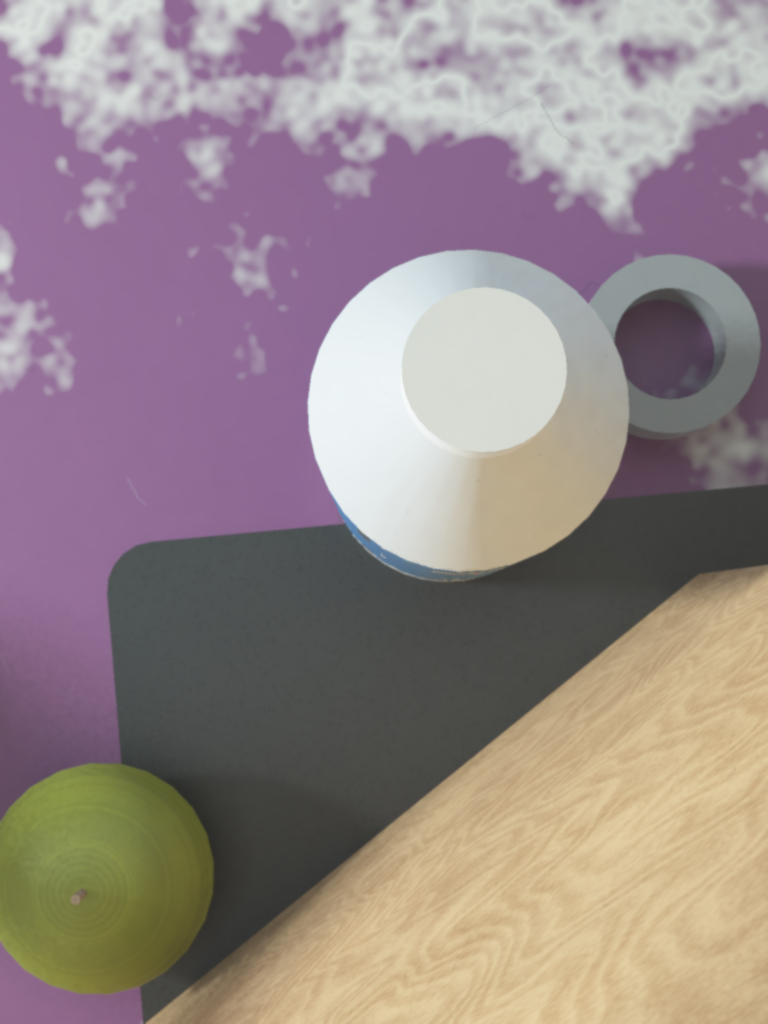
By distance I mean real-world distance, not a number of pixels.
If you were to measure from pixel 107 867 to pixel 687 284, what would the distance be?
22.8 centimetres

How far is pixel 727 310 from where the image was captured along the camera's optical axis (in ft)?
1.676

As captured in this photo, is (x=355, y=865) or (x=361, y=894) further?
(x=355, y=865)

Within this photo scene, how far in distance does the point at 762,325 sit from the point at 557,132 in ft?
0.274

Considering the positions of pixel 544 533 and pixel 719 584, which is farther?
pixel 719 584

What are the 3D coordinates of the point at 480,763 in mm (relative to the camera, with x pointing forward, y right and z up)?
(494, 27, -69)

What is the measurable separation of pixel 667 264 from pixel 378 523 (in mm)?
172

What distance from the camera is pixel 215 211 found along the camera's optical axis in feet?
1.746

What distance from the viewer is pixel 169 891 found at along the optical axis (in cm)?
47.0

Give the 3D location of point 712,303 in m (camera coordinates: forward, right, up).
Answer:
(0.511, 0.094, 0.059)

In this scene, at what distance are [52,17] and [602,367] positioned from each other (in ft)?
0.807

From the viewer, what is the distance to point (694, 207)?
0.532 m

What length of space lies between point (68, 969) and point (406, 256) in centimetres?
22.4

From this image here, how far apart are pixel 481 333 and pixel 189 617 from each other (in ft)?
0.728

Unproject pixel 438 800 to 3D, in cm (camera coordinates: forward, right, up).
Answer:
(48.7, 1.5, -7.8)

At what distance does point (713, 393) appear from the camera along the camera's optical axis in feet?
1.672

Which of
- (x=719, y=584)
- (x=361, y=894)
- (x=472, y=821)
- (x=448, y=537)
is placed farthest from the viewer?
(x=719, y=584)

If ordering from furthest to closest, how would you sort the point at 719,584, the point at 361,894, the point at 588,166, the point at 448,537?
the point at 588,166, the point at 719,584, the point at 361,894, the point at 448,537

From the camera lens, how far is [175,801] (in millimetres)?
487

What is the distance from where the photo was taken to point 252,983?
1.393ft

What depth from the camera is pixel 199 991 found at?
491mm

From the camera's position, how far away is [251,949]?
1.610 ft
